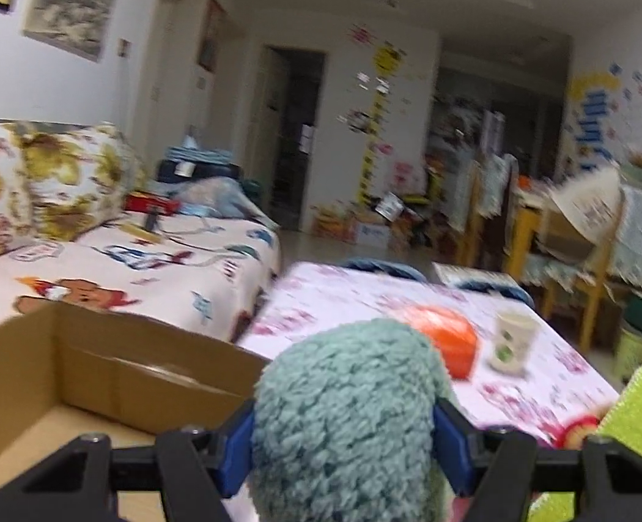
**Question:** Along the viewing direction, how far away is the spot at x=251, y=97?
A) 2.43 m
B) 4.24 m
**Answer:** B

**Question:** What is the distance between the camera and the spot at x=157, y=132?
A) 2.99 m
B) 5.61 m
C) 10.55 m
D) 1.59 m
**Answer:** A

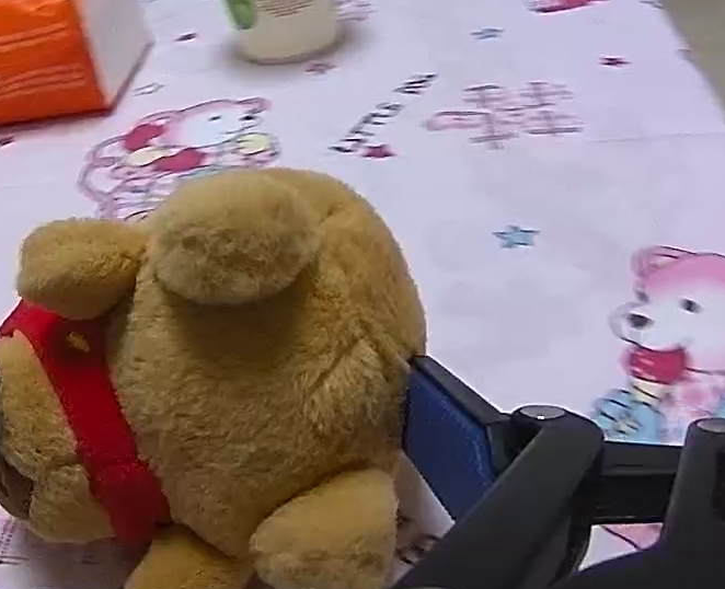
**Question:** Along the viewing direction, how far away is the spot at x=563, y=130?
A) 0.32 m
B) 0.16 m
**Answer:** A

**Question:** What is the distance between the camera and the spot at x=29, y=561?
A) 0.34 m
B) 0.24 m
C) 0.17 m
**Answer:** C

